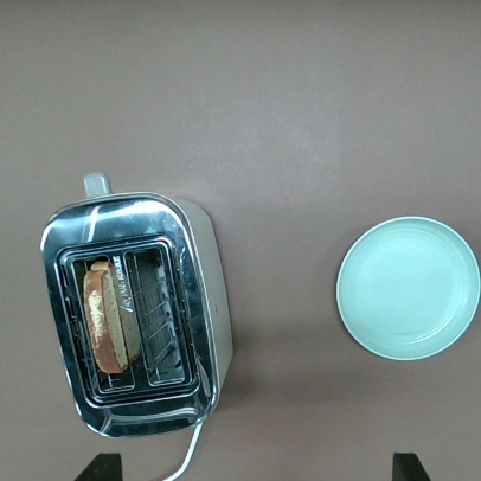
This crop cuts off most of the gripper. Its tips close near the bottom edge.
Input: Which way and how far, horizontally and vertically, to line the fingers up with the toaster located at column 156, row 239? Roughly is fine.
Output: left 117 millimeters and up 85 millimeters
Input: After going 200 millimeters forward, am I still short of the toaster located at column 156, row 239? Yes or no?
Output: yes
